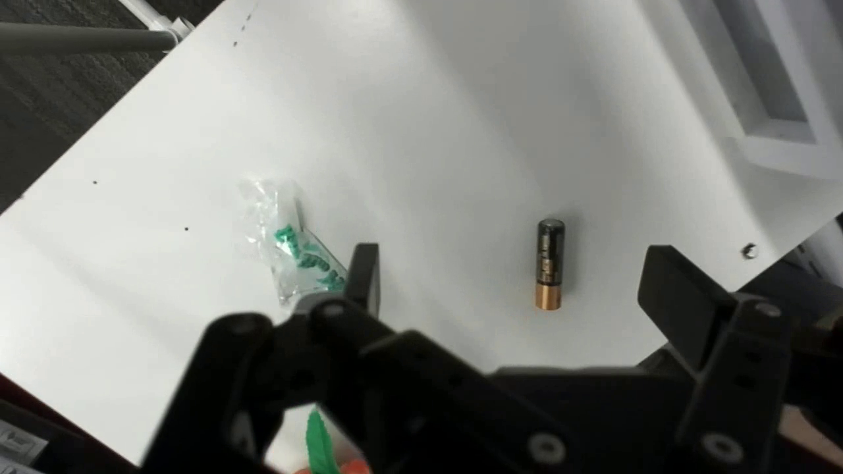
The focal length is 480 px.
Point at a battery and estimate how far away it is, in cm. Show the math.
Location: (551, 226)
Opposite edges: (547, 309), (551, 219)
Apparent size = √((551 - 547)² + (309 - 219)²) = 90 px
Physical size ≈ 5.1 cm
Distance from the camera = focal length · physical size / apparent size = 480 · 5.1 / 90 = 27.2 cm
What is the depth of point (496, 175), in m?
0.253
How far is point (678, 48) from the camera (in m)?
0.242
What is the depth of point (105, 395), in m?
0.266
